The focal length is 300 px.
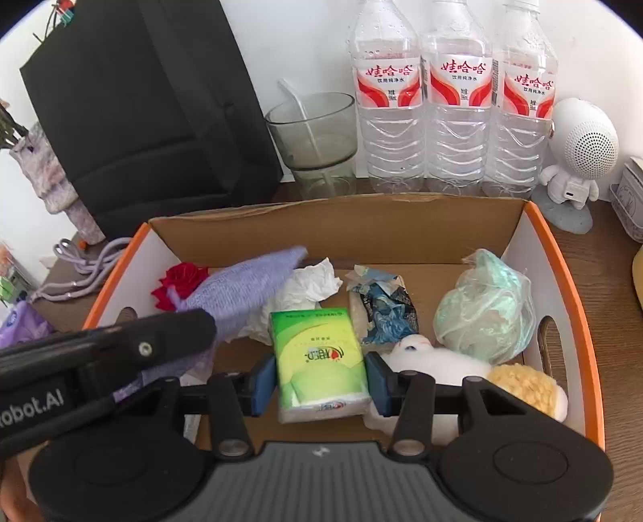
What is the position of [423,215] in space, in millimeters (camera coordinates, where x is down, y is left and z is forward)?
(-53, -72, 200)

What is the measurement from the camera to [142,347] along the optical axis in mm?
70

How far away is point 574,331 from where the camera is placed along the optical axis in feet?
0.393

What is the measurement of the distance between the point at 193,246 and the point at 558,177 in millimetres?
375

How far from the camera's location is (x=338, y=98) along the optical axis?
256 millimetres

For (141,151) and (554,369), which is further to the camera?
(141,151)

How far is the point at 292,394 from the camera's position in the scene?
0.117m

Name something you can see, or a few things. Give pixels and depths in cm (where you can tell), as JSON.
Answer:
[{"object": "blue wrapper", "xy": [380, 305], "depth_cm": 20.2}, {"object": "glass", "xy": [316, 137]}, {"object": "white crumpled tissue", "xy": [310, 287], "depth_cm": 21.2}, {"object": "white plush toy", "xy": [434, 357], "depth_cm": 14.6}, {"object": "green tissue pack", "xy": [318, 357], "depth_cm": 12.8}]

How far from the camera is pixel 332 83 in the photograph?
0.255 metres

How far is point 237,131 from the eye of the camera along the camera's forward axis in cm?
25.9

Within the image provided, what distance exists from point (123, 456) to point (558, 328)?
205 millimetres

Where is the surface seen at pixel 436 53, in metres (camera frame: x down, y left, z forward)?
(-0.188, -0.091, 0.170)

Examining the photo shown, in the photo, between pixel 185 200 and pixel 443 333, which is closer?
pixel 443 333

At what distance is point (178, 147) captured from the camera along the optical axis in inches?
8.63

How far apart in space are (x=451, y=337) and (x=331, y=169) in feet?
0.637

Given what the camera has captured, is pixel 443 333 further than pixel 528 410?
Yes

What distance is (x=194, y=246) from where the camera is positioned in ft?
0.866

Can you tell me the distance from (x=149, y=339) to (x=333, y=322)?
92 millimetres
